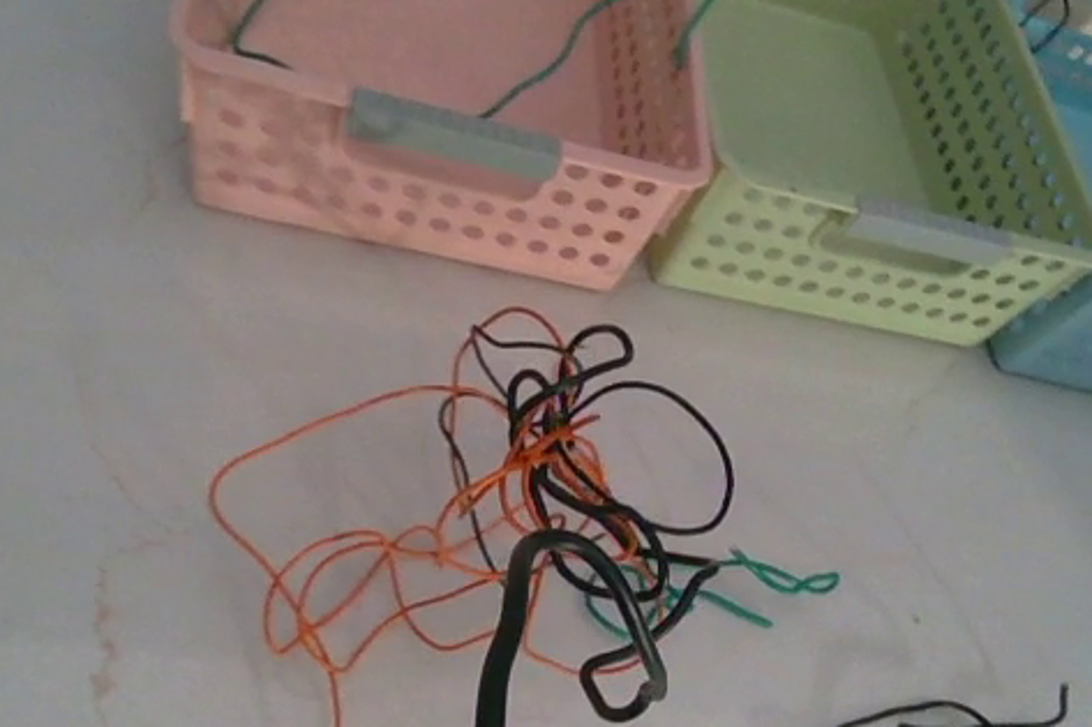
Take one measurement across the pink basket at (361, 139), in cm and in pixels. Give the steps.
Actual span ≈ 20.7 cm
Edges: (183, 115), (705, 115)
Apparent span = 705 − 183 = 522 px
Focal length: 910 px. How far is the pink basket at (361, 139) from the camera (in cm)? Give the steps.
Depth = focal length × actual span ÷ apparent span = 910 × 20.7 ÷ 522 = 36.1 cm
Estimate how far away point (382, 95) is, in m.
0.321
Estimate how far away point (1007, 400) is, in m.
0.477
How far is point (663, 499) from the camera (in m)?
0.381
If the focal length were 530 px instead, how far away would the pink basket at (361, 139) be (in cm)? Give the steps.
Depth = focal length × actual span ÷ apparent span = 530 × 20.7 ÷ 522 = 21.0 cm
